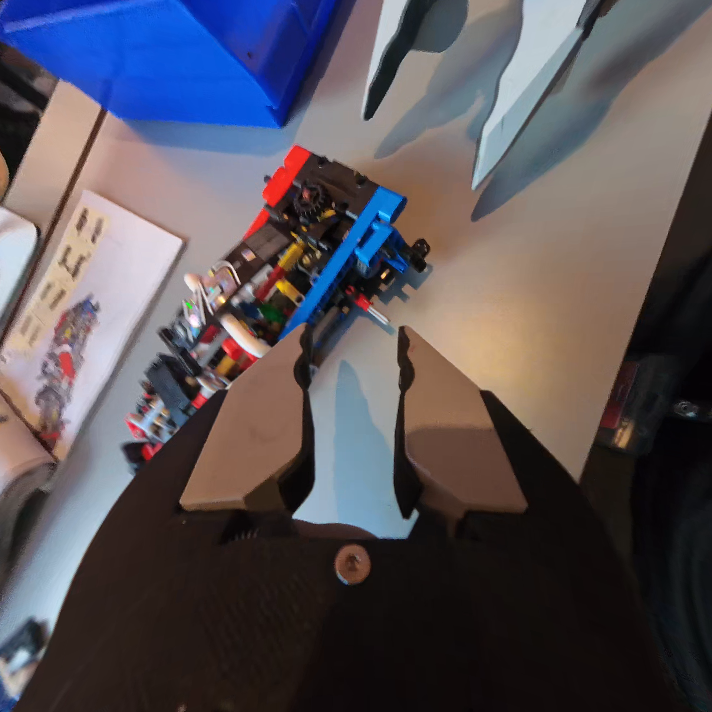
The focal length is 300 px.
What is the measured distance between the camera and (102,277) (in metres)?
0.313

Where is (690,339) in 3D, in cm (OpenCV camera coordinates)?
(21.8, -1.1, 19.5)

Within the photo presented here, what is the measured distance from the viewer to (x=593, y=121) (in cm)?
17.0

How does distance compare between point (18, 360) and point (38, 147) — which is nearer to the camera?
point (18, 360)

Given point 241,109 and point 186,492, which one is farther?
point 241,109

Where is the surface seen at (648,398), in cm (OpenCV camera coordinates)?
(17.6, 2.6, 17.9)

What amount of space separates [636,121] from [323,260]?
18.7cm

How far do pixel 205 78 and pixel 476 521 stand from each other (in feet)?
1.070

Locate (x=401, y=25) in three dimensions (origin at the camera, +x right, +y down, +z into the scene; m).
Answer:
(0.024, -0.173, 0.156)

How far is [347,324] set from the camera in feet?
0.670

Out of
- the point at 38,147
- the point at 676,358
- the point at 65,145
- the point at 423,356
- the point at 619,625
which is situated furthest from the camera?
the point at 38,147

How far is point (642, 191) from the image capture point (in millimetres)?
156

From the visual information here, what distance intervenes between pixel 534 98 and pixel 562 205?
0.193 ft

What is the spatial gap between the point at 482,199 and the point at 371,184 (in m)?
0.074

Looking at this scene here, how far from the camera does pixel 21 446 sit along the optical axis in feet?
0.895

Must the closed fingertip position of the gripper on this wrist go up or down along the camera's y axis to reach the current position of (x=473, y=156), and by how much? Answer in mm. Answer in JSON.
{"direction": "up", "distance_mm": 114}

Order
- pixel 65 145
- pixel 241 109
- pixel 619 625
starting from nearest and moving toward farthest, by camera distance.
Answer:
pixel 619 625 → pixel 241 109 → pixel 65 145

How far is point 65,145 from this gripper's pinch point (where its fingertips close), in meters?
0.537

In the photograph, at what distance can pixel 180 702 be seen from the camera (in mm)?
37

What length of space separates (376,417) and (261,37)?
279mm

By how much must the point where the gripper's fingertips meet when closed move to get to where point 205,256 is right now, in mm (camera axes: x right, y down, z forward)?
(-134, -74, 114)

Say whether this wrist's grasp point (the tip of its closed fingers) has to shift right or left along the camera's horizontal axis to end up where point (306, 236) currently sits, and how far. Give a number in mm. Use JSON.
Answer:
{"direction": "left", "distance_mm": 27}

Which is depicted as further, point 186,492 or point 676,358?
point 676,358

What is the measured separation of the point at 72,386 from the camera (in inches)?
11.53

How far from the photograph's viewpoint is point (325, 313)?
0.188 meters

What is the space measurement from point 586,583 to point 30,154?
28.67 inches

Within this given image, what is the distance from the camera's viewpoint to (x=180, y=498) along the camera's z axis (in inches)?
2.50
